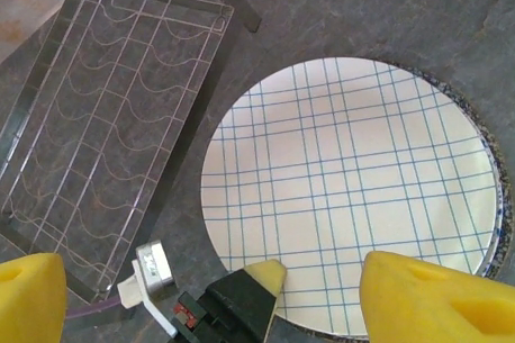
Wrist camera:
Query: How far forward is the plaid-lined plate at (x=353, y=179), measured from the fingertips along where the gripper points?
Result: about 11.5 in
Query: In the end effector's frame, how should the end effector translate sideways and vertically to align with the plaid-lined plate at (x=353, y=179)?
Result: right by 5.5 in, down by 7.1 in
